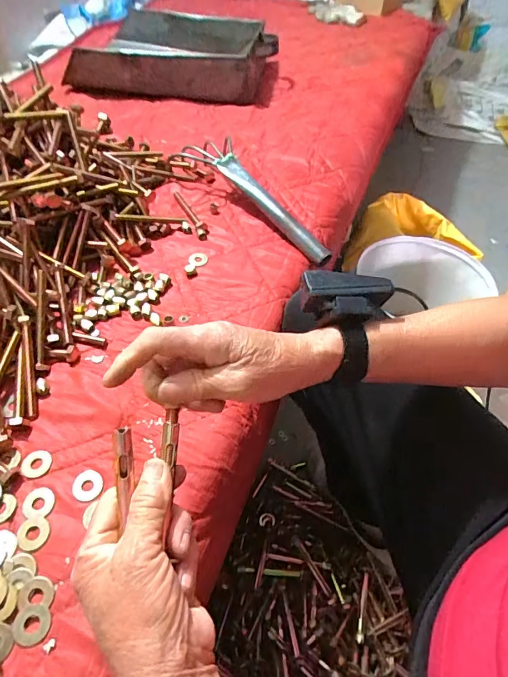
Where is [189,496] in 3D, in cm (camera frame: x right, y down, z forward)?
(-5.5, 13.4, 34.9)

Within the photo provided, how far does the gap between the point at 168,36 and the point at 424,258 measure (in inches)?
30.57

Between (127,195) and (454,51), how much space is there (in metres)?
2.56

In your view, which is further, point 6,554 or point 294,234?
point 294,234

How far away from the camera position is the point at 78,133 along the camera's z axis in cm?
52.8

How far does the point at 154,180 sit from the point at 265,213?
0.616 feet

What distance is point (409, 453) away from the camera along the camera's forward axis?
17.17 inches

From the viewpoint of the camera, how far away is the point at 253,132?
0.74 meters

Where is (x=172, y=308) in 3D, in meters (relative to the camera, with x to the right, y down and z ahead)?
(-0.096, -0.036, 0.483)

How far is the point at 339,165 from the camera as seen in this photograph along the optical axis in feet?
2.27

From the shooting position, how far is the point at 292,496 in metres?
0.76

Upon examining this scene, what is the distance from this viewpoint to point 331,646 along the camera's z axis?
0.58 m

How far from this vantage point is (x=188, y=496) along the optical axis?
34.9 centimetres

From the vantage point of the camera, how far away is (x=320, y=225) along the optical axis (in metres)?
0.59

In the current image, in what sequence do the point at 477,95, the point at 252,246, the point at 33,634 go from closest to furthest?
the point at 33,634, the point at 252,246, the point at 477,95

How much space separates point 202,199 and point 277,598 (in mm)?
598

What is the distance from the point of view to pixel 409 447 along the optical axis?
0.44 m

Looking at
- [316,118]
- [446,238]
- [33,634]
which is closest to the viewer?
[33,634]

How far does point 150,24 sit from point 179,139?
42.9 cm

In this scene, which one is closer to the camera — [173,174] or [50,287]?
[50,287]

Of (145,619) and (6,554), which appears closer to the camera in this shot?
(145,619)

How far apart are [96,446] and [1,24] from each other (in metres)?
0.99

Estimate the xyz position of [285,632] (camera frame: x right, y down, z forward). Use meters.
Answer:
(0.044, 0.407, 0.570)
